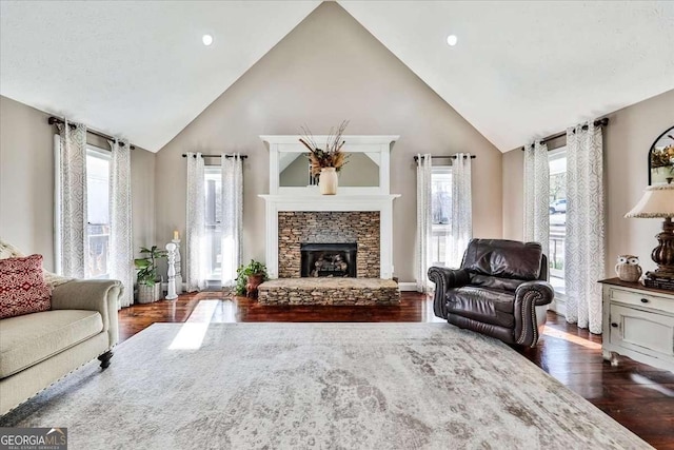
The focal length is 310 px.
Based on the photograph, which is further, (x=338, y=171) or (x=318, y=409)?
(x=338, y=171)

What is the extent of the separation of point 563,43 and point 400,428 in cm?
362

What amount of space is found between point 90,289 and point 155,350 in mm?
796

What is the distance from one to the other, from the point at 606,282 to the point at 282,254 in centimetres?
400

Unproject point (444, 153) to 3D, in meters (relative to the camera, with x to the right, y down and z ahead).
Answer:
(1.82, -1.21, 5.15)

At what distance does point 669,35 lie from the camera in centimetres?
241

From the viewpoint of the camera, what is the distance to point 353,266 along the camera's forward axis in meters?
5.10

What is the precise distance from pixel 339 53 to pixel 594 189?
12.9 feet

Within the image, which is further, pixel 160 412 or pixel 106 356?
pixel 106 356

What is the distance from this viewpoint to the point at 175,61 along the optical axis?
3.71m

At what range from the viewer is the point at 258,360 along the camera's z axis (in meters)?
2.56

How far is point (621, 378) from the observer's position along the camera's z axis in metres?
2.31

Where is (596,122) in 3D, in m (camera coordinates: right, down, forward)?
(2.83, -1.11, 3.33)

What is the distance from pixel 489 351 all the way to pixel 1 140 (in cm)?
491

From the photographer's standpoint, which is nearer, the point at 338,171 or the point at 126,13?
the point at 126,13

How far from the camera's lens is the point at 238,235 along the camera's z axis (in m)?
4.98

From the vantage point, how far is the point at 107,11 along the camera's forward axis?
276cm

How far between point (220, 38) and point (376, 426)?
4.43 meters

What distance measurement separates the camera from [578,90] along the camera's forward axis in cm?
325

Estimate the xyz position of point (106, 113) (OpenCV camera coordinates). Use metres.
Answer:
(-2.83, -1.38, 3.76)

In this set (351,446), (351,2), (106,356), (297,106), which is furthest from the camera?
(297,106)

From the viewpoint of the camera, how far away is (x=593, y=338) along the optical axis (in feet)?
10.2

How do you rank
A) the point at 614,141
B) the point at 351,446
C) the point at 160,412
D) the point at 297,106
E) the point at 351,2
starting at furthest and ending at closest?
the point at 297,106 > the point at 351,2 > the point at 614,141 > the point at 160,412 > the point at 351,446
